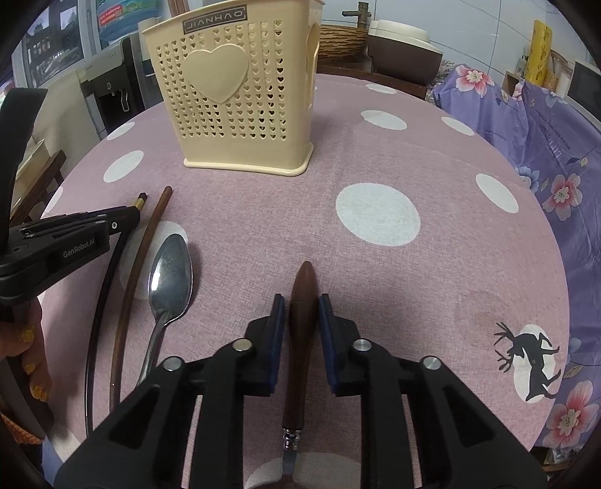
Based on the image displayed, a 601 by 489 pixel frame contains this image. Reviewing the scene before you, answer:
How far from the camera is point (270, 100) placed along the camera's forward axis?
147 mm

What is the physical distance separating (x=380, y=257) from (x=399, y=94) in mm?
440

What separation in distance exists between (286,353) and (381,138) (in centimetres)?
25.4

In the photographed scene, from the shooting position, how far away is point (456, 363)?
10.4 centimetres

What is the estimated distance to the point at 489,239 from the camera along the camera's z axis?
0.528 ft

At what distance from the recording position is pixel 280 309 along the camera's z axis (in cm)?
11.0

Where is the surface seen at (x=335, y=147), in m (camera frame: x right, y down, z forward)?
(0.037, -0.103, 0.233)

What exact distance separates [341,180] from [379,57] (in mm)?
592

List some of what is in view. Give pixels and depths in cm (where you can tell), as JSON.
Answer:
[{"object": "purple floral cloth", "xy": [556, 151]}, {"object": "ladle", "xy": [302, 331], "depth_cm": 11.6}, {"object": "steel spoon", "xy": [169, 275], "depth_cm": 11.9}]

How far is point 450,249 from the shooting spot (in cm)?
15.4

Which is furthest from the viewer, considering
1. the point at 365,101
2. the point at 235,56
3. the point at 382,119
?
the point at 365,101

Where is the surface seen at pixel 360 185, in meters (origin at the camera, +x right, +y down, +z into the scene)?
(0.052, -0.050, 0.195)

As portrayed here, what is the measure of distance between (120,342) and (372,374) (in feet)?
0.492

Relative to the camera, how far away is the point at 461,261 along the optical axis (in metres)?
0.148

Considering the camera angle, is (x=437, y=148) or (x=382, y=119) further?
(x=382, y=119)

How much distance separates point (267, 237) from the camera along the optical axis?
6.32 inches

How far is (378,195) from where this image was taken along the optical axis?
7.39 inches

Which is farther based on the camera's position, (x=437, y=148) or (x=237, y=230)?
(x=437, y=148)
